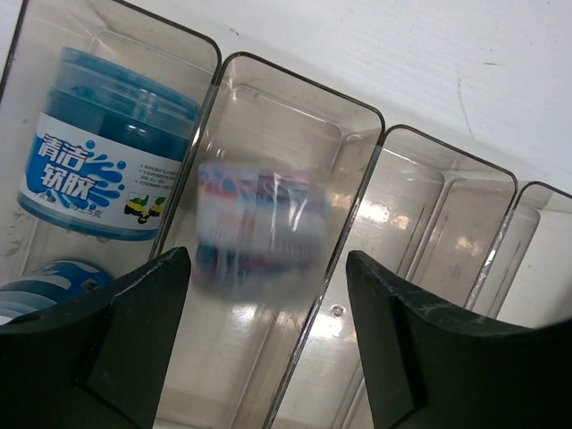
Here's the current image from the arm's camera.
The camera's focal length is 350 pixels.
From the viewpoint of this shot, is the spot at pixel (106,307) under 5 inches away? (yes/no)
yes
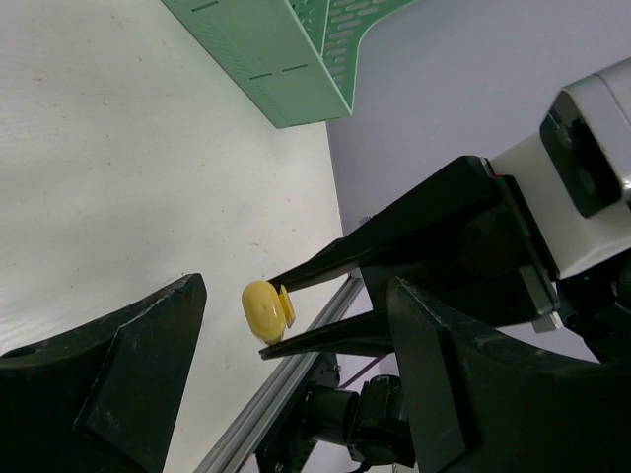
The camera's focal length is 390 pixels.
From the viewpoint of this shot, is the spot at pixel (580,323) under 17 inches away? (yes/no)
yes
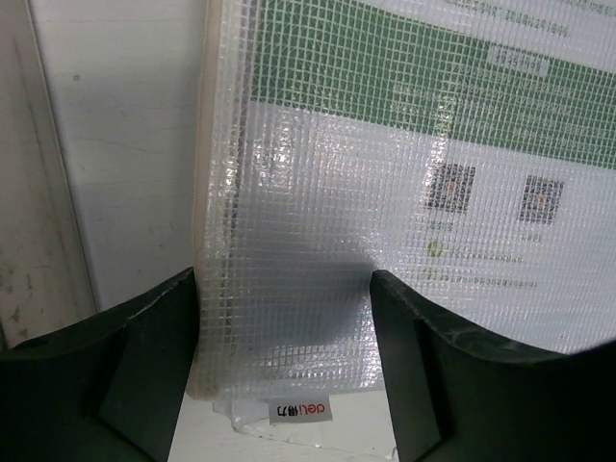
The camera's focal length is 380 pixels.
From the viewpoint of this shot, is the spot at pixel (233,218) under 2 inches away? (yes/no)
no
